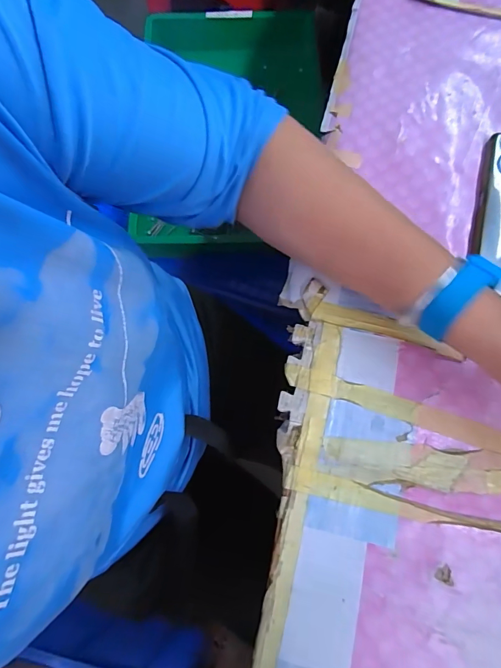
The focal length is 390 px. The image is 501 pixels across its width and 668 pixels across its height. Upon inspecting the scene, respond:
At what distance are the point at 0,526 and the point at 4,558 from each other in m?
0.018

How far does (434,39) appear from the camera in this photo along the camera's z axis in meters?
0.389

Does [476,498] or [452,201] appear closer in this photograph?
[476,498]

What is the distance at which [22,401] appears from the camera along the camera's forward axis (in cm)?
22.3

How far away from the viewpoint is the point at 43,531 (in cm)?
24.0

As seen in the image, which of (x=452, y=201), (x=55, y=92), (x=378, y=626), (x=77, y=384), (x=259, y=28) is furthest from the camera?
(x=259, y=28)

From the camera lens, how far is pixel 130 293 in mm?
270

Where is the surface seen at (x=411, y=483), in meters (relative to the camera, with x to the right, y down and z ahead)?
(0.123, 0.111, 0.295)

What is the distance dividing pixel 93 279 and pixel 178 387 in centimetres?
15.2

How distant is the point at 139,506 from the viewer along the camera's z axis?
0.334 metres

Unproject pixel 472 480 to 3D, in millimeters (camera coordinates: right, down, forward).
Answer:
(166, 107, 288)

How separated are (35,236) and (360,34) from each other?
0.406m

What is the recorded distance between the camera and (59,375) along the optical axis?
9.22 inches

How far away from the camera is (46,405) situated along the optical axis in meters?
0.236

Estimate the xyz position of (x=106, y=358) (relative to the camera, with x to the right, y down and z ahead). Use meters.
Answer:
(-0.089, 0.014, 0.252)

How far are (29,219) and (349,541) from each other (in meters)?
0.294

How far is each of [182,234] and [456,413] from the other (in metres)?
0.541

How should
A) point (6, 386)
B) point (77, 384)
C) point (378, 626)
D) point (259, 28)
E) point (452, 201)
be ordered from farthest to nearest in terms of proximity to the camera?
point (259, 28) → point (452, 201) → point (378, 626) → point (77, 384) → point (6, 386)

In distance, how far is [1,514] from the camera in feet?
0.734

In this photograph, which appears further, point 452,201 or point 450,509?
point 452,201

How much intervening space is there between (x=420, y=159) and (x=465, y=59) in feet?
0.448

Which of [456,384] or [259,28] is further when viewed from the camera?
[259,28]

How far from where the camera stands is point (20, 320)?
199mm
